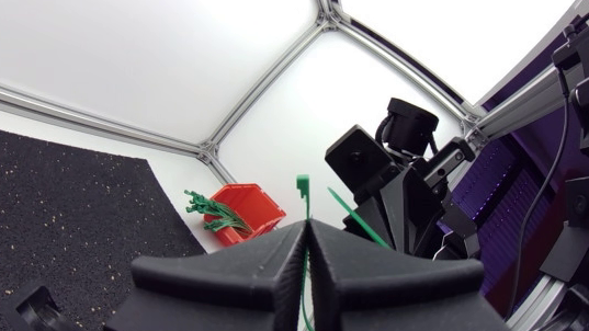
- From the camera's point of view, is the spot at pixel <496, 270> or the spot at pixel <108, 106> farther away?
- The spot at pixel <496, 270>
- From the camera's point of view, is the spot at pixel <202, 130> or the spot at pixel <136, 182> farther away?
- The spot at pixel <202, 130>
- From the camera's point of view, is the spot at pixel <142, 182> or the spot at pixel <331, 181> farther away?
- The spot at pixel <331, 181>
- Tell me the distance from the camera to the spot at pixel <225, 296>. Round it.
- Roughly 4 centimetres
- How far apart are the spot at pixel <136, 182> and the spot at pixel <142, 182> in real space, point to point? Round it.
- Roughly 2 centimetres
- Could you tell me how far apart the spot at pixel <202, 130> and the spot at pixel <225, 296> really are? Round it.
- Roughly 94 centimetres
